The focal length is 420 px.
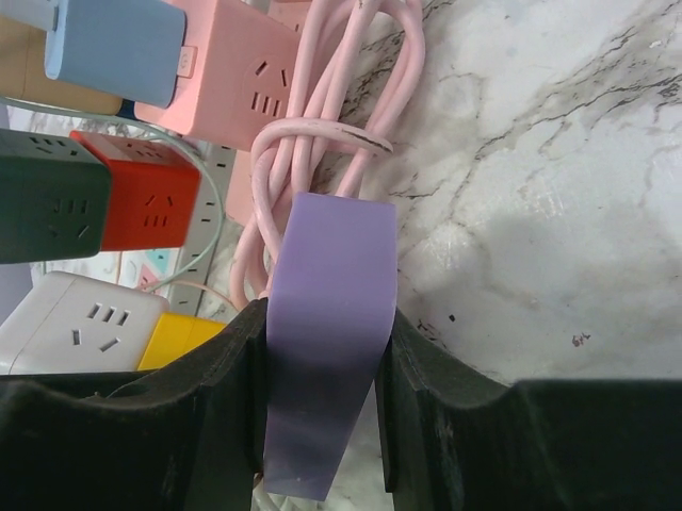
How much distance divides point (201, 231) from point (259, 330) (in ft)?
0.679

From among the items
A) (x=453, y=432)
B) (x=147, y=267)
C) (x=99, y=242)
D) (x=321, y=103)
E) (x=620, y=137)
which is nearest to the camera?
(x=453, y=432)

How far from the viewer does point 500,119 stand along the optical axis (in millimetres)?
184

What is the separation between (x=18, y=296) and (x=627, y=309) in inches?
31.15

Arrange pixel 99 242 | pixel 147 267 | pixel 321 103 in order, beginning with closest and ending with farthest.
pixel 321 103 < pixel 99 242 < pixel 147 267

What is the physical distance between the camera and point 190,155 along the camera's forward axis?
27.4cm

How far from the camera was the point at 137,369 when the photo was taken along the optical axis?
6.77 inches

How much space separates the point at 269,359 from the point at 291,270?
0.092ft

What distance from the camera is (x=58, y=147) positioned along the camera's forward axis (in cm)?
22.1

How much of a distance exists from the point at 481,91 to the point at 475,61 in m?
0.014

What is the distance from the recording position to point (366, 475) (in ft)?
0.787

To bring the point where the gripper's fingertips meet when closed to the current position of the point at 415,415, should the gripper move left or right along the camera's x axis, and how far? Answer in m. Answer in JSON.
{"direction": "right", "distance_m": 0.020}

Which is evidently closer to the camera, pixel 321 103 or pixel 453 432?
pixel 453 432

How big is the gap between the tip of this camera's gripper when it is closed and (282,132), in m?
0.082

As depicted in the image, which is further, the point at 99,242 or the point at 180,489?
the point at 99,242

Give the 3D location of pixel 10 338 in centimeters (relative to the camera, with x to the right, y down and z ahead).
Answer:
(-13.3, 3.2, 16.4)

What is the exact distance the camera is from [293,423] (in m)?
0.137

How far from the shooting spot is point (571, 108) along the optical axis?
0.546 ft

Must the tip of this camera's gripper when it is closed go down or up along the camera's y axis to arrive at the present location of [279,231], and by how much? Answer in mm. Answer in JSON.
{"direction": "up", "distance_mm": 32}

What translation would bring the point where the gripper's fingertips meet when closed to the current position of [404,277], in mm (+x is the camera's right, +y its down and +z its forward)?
(38, -9, 69)

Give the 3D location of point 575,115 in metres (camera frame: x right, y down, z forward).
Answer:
(0.093, -0.057, 0.166)

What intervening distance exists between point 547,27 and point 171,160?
0.740 feet

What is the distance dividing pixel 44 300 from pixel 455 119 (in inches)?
7.92

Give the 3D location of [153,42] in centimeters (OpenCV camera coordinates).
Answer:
(-7.4, -8.4, 16.2)

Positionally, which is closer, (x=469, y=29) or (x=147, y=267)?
(x=469, y=29)

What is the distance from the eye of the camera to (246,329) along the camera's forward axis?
0.378 feet

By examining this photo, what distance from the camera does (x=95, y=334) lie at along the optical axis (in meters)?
0.176
